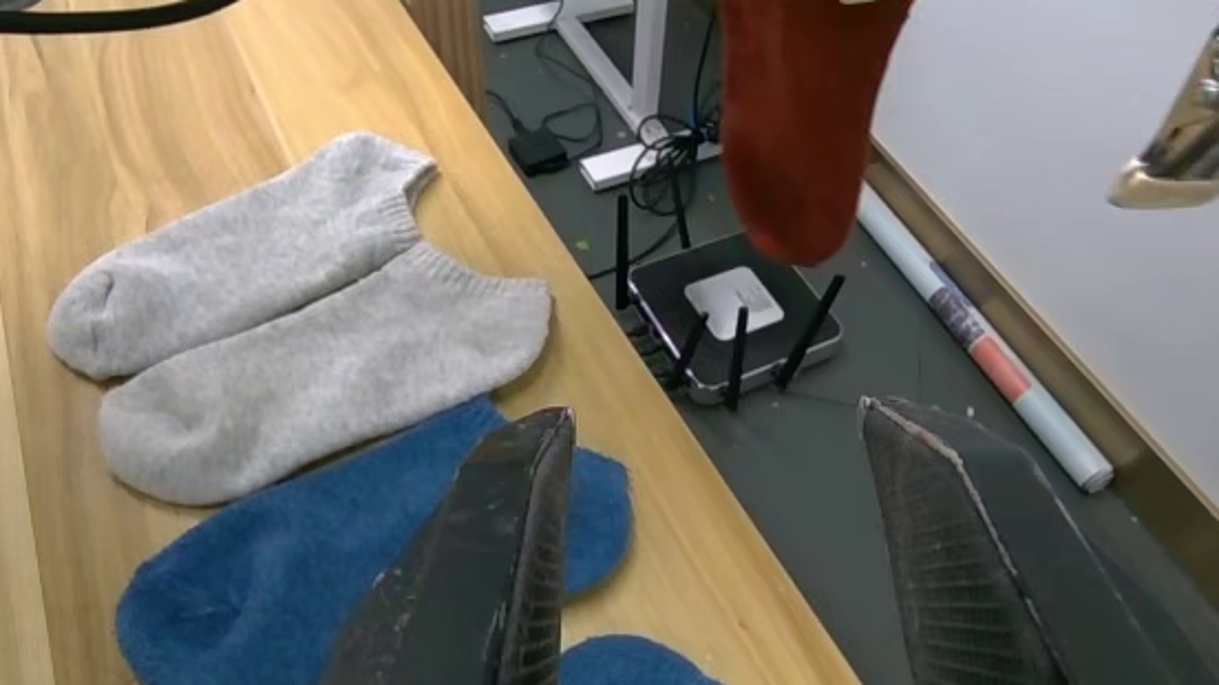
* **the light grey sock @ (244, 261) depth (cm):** 39.4
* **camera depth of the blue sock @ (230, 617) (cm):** 29.1
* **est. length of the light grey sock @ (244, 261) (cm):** 18.7
